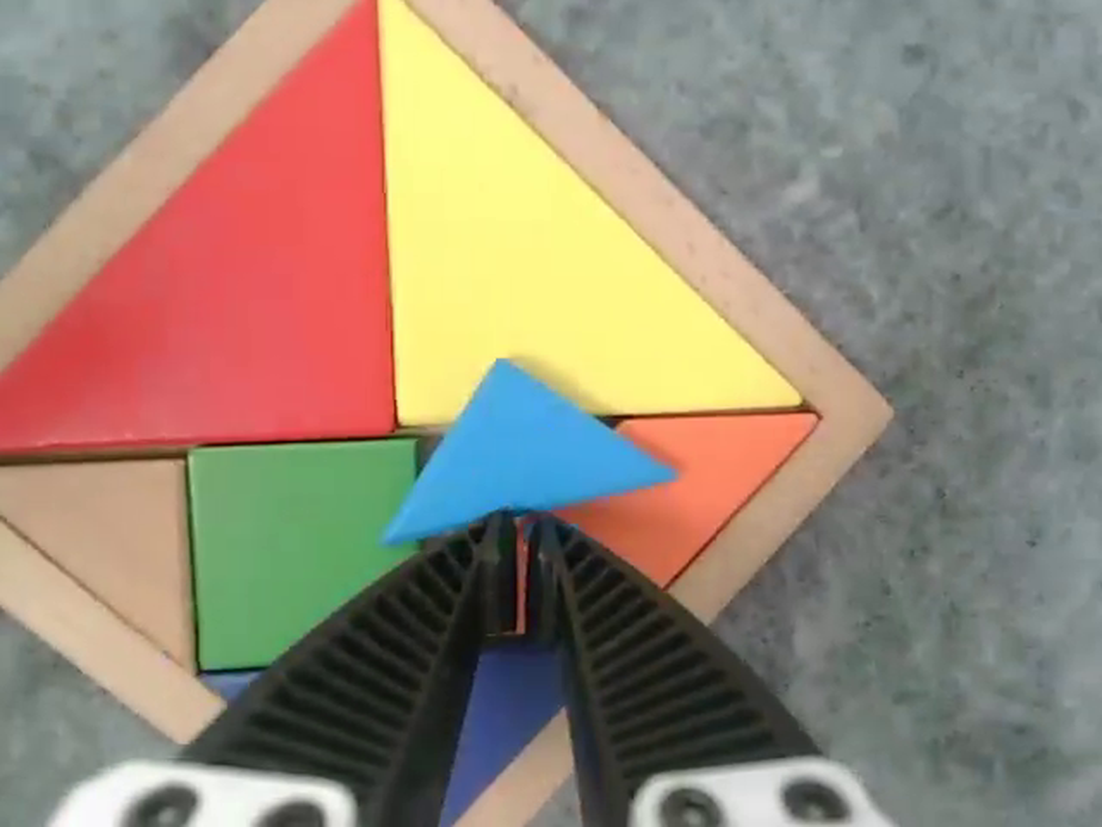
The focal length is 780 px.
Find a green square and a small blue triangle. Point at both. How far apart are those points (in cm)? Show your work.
Green square: at (303, 543), depth ≈ 13.1 cm
Small blue triangle: at (517, 450), depth ≈ 13.1 cm
Gap in the image plane ≈ 3.9 cm
Depth gap = 13.1 - 13.1 = 0.0 cm
Total distance = √(gap in the image plane² + depth gap²) = √(3.9² + 0.0²) = 3.9 cm
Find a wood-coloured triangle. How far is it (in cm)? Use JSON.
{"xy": [97, 536], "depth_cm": 12.8}
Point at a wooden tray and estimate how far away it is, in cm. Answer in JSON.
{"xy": [858, 414], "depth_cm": 13.9}
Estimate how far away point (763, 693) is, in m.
0.09
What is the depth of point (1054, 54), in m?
0.14
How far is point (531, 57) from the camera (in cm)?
12.9
